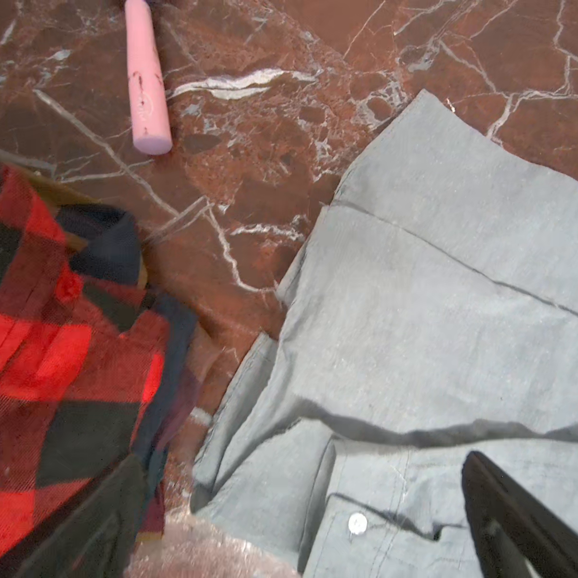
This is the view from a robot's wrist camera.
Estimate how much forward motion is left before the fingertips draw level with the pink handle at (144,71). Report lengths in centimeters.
The pink handle at (144,71) is 20.7 cm ahead.
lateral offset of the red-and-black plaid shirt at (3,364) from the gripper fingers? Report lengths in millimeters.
Estimate: 144 mm left.
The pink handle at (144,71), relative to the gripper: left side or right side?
Easy: left.
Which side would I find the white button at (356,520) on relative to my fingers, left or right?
Going by the photo, right.
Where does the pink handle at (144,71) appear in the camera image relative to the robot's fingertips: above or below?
The pink handle at (144,71) appears above the robot's fingertips in the camera image.
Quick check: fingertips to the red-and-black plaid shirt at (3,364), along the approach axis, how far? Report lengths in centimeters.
6.6 cm forward.
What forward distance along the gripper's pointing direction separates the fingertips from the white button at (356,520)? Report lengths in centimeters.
6.6 cm in the pointing direction.
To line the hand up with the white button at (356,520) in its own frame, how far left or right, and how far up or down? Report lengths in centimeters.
It's 3.8 cm right and 13.9 cm down in the gripper's frame.
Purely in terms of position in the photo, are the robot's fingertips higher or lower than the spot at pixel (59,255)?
In the photo, the robot's fingertips appear lower than the spot at pixel (59,255).
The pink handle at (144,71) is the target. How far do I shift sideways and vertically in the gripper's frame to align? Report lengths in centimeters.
The in-plane displacement from the gripper axis to the pink handle at (144,71) amounts to 10.7 cm left and 11.3 cm up.
